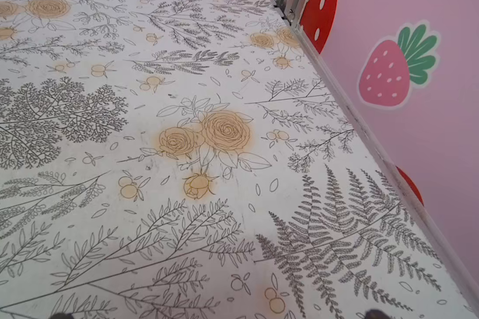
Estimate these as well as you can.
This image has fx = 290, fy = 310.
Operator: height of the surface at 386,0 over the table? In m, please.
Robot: Its height is 0.06 m.
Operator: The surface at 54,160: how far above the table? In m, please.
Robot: It's 0.00 m up.
